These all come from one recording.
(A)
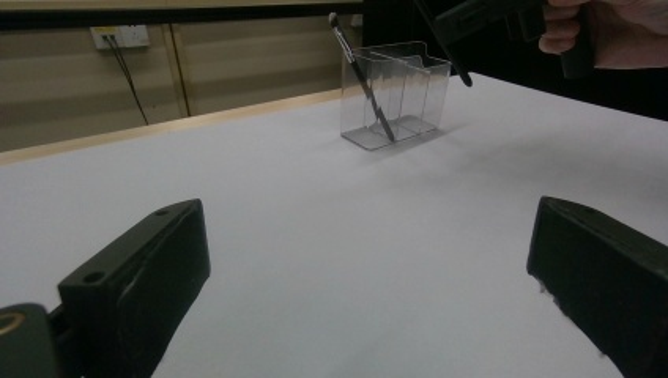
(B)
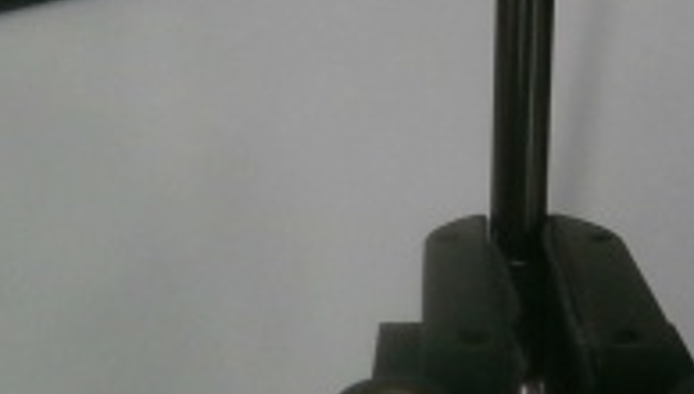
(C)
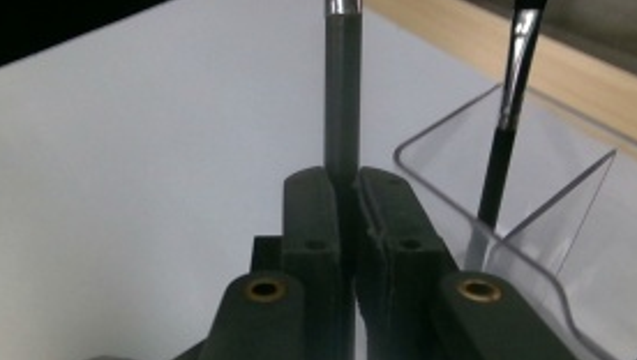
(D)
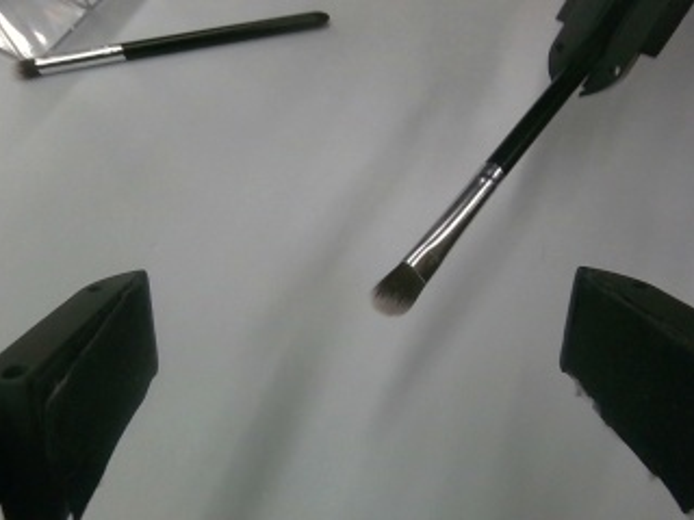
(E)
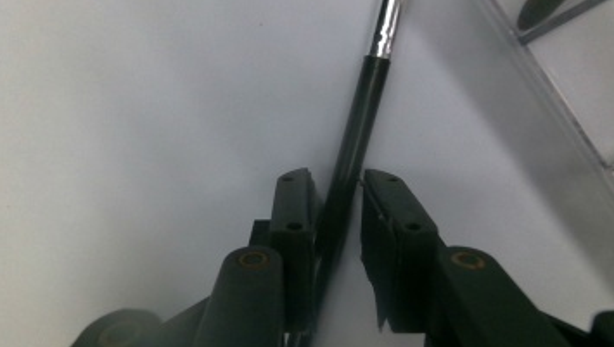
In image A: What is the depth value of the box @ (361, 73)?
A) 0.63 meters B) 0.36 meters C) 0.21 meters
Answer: B) 0.36 meters
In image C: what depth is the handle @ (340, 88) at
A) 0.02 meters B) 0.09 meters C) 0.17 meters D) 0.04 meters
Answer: B) 0.09 meters
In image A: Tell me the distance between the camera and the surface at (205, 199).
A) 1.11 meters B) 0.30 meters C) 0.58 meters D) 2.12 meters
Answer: B) 0.30 meters
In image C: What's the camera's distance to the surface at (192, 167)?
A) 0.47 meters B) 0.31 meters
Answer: B) 0.31 meters
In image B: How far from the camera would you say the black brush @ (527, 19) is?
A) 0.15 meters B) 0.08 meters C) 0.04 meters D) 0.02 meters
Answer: B) 0.08 meters
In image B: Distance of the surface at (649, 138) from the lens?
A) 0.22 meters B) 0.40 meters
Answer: A) 0.22 meters
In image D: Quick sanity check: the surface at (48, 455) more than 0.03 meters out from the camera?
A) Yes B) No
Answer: A) Yes
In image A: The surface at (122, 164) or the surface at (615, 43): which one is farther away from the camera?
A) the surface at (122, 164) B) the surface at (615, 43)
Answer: A) the surface at (122, 164)
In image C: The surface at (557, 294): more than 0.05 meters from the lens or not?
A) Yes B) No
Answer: A) Yes
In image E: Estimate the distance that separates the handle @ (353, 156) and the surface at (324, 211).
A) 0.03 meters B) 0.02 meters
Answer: B) 0.02 meters
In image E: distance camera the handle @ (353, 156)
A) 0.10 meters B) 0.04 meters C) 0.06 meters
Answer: A) 0.10 meters
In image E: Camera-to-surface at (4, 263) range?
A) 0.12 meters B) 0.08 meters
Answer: A) 0.12 meters
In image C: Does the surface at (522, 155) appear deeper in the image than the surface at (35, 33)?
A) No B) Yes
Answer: A) No
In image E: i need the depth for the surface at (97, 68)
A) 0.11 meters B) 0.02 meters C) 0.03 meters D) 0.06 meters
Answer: A) 0.11 meters
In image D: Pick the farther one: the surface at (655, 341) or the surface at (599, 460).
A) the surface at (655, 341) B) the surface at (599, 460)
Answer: B) the surface at (599, 460)
